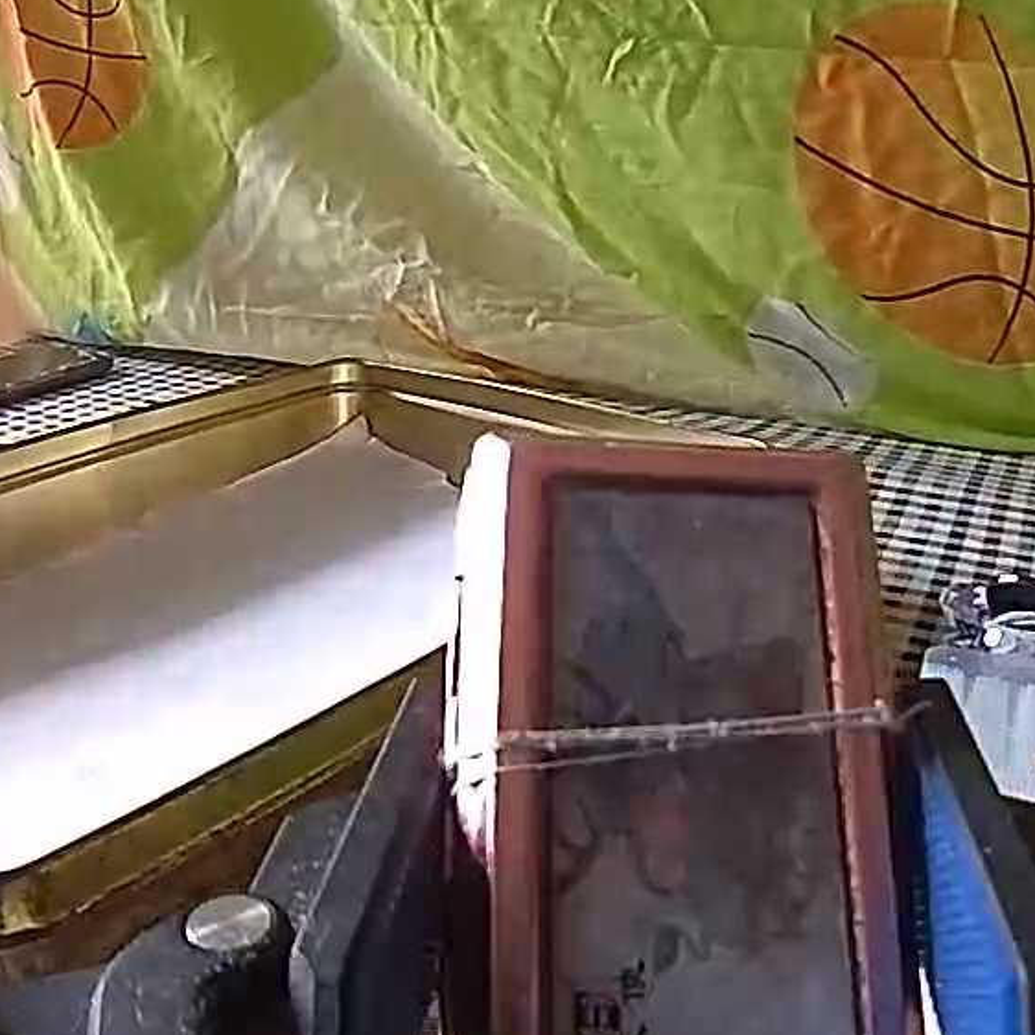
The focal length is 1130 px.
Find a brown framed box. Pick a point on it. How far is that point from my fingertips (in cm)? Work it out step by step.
Where the fingertips would meet: pixel (682, 725), depth ≈ 12.9 cm
Brown framed box: pixel (674, 929), depth ≈ 9.1 cm
Ahead = object depth - fingertip depth = 9.1 - 12.9 = -3.8 cm
Right of the fingertips ≈ -0.1 cm
Down from the fingertips ≈ 0.8 cm
Distance = √(ahead² + right² + down²) = √((-3.8)² + (-0.1)² + 0.8²) = 3.9 cm
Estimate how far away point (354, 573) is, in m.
0.359
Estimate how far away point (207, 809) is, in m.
0.167
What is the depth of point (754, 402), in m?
0.567
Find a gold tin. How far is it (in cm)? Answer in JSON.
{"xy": [50, 496], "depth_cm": 33.5}
